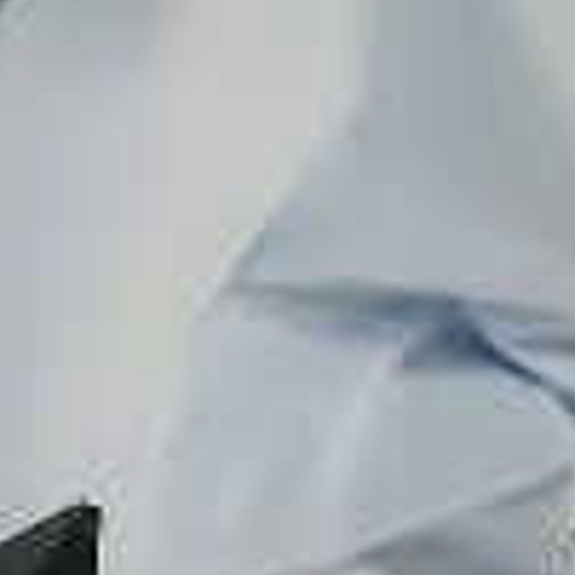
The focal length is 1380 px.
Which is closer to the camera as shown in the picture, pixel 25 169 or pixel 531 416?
pixel 25 169

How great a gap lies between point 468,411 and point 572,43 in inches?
4.13

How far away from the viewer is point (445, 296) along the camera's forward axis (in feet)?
1.20

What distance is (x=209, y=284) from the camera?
1.048 feet

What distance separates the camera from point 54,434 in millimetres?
307

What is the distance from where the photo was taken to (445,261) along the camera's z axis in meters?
0.36

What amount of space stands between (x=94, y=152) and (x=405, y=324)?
0.11 meters

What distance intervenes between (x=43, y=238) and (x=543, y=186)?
149mm

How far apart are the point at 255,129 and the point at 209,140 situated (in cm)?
1.2

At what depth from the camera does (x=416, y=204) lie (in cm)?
35.1

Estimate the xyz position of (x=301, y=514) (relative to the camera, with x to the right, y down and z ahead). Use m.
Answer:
(0.004, 0.060, 0.361)

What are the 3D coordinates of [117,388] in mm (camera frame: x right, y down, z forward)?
(-38, 23, 313)

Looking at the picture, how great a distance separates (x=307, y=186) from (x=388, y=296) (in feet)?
0.14

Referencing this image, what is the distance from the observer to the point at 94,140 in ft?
0.95

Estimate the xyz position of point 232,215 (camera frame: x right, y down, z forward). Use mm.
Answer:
(-12, -16, 317)

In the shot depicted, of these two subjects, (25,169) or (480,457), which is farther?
(480,457)

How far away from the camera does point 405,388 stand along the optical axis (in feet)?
1.22

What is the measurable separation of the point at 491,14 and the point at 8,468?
16.0 centimetres

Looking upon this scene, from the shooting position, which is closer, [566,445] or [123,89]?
[123,89]

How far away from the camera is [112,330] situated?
308 mm

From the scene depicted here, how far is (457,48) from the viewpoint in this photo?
1.120 ft
